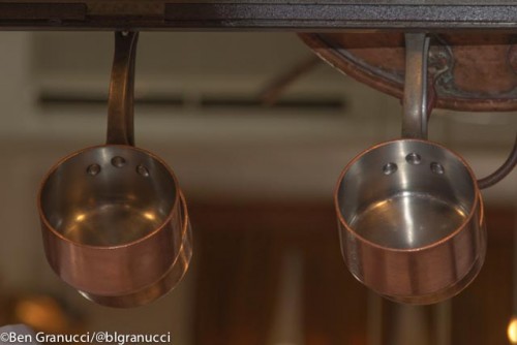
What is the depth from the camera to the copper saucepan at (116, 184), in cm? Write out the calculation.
Edges: (114, 32), (184, 276)
Physical size across the line of sight: about 23.5 cm
Size in pixels = sqrt((184 - 114)^2 + (276 - 32)^2) = 254 px
Focal length: about 2210 px
Distance = focal length * physical size / size in pixels = 2210 * 23.5 / 254 = 204.5 cm
